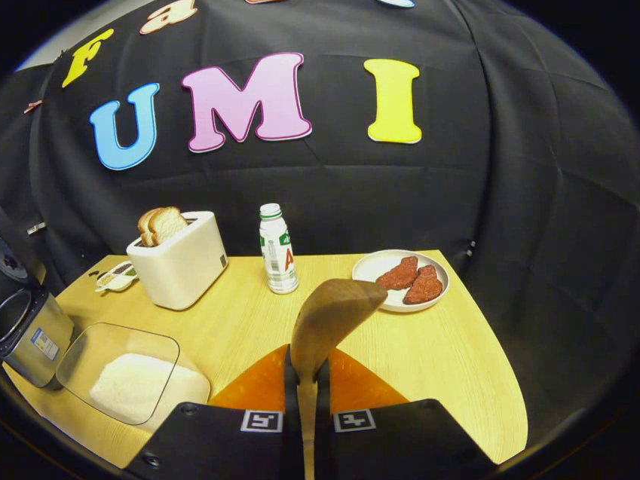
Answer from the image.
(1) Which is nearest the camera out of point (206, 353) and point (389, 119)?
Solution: Point (206, 353).
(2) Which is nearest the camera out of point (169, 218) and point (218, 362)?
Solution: Point (218, 362).
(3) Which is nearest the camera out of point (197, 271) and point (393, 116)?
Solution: Point (197, 271).
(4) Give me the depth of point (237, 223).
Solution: 69.8 centimetres.
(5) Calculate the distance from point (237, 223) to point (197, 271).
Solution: 27.1 centimetres.
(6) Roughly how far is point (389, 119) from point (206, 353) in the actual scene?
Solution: 74.8 centimetres.
